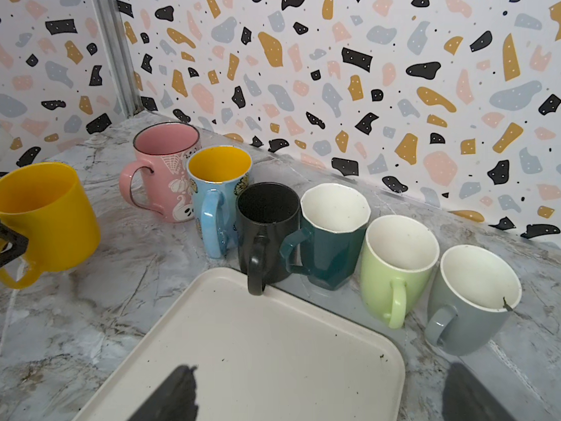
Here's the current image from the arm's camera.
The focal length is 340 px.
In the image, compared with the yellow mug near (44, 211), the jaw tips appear lower.
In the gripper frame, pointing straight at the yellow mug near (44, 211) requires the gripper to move down.
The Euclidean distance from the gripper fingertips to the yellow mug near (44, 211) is 0.38 meters.
